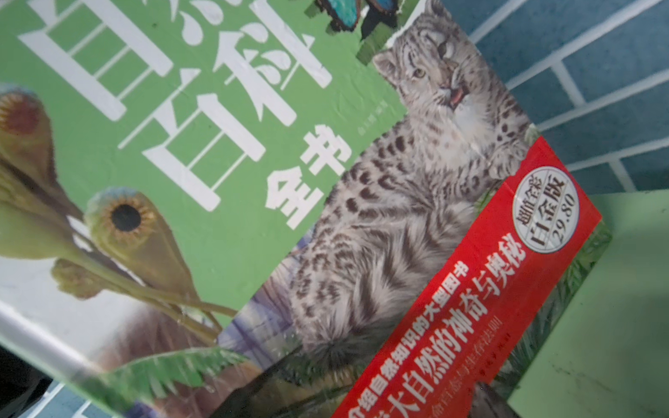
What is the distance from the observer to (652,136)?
0.587 feet

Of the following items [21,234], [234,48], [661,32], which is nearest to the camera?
[21,234]

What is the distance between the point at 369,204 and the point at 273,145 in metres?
0.039

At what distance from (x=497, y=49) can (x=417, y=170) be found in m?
0.159

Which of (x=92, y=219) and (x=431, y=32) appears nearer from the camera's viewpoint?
(x=92, y=219)

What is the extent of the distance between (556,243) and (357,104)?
0.107 metres

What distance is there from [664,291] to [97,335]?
194 millimetres

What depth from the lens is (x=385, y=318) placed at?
0.101 metres

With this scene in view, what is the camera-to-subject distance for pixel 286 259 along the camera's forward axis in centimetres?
9.7

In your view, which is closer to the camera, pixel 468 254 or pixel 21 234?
pixel 21 234

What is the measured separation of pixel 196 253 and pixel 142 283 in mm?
16

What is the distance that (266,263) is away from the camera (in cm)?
9.5

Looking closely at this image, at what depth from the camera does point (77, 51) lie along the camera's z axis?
0.087 metres

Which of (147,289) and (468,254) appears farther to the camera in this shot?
(468,254)

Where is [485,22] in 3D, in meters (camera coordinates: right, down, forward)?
(0.106, -0.121, 0.204)

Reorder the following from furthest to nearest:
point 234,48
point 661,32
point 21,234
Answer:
point 661,32, point 234,48, point 21,234

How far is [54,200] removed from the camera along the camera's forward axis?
82mm

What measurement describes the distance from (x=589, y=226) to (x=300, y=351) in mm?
143

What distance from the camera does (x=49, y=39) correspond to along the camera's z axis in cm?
8.6

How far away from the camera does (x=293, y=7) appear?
10.6 centimetres

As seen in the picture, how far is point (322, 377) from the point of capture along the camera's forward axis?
94 millimetres

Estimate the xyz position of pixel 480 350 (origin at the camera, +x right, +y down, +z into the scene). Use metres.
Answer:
(0.060, 0.054, 0.110)

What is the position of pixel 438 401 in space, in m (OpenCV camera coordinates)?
(0.040, 0.069, 0.103)
